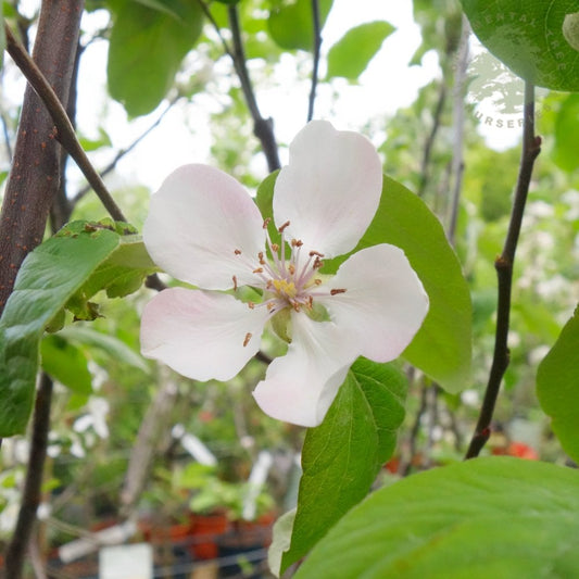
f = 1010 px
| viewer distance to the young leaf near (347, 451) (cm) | 19 |
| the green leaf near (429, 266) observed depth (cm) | 20 |
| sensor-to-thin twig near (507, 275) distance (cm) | 21 |
